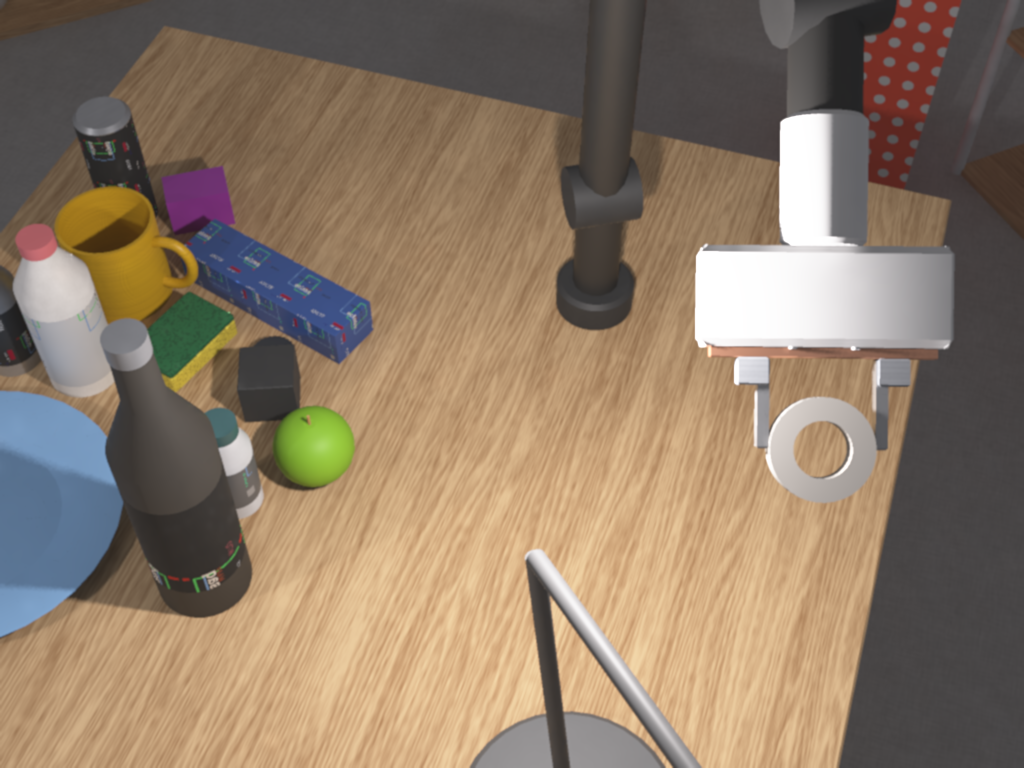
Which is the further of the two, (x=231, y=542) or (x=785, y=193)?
(x=231, y=542)

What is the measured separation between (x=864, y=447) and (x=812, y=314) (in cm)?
7.8

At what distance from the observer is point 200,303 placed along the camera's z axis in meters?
1.27

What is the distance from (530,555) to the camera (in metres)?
0.80

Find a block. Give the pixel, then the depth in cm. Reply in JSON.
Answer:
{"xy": [197, 199], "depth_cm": 133.3}

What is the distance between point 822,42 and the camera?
74.8 cm

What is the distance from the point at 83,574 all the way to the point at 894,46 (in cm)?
144.5

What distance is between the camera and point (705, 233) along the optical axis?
136.2 cm

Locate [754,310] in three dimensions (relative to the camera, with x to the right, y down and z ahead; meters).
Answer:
(0.133, -0.040, 0.756)

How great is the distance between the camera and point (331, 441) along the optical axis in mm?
1135

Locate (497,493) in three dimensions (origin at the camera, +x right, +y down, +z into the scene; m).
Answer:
(-0.012, 0.093, 1.171)

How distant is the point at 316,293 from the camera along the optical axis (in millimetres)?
1258

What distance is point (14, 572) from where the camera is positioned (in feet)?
3.67

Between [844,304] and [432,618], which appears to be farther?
[432,618]

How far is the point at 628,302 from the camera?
1.27 m

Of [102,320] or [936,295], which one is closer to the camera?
[936,295]

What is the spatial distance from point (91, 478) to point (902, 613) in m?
1.11

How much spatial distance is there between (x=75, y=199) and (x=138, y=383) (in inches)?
16.73
